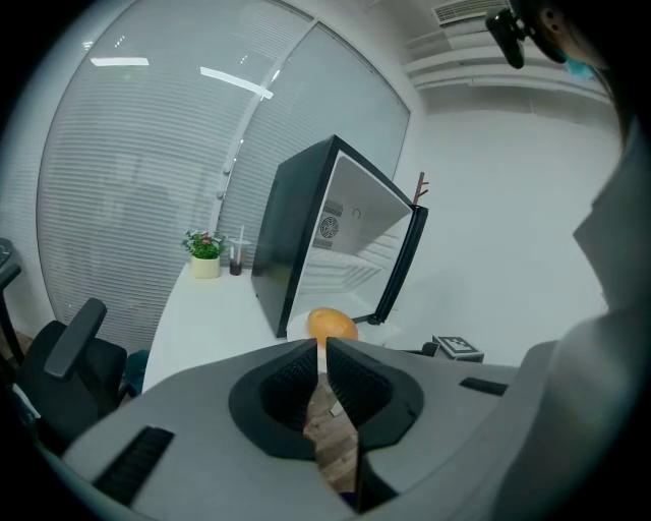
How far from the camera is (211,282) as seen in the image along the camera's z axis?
1.665 ft

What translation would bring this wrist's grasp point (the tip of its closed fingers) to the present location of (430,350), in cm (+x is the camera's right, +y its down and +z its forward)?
(14.8, 7.9, 7.2)

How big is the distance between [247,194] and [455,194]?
133.9 centimetres

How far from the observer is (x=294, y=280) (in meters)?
0.317

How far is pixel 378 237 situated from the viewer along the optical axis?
0.599 meters

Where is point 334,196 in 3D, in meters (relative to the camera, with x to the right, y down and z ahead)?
(0.034, -0.237, 0.544)

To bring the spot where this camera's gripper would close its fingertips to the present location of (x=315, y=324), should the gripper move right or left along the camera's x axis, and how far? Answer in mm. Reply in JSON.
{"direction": "left", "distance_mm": 23}

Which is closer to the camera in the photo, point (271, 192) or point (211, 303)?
point (211, 303)

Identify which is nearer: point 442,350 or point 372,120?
point 442,350

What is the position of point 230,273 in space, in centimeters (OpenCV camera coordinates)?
(-42.6, 5.7, 62.8)

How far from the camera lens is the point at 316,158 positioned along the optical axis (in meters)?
0.290

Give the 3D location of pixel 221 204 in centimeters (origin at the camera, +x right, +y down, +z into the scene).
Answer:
(-45.3, -24.8, 57.6)

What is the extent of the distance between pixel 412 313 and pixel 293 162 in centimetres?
122.8

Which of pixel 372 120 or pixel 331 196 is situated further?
pixel 372 120

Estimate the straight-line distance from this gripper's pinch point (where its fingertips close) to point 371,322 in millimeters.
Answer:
546

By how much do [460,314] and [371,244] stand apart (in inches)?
34.36

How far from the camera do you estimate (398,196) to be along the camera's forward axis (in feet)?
1.407

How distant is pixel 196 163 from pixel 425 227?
1.421m

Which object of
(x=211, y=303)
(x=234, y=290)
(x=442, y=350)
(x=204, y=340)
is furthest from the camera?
(x=234, y=290)

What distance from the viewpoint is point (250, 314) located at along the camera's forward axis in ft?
1.407

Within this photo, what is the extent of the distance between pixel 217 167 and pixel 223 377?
777 millimetres

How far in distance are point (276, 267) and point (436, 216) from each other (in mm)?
1173

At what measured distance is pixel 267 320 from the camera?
0.433m

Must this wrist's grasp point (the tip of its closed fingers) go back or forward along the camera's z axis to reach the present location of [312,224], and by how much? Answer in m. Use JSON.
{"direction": "forward", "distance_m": 0.187}

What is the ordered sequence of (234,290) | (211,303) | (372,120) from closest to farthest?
(211,303) → (234,290) → (372,120)

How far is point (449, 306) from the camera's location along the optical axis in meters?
0.878

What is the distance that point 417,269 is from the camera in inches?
41.97
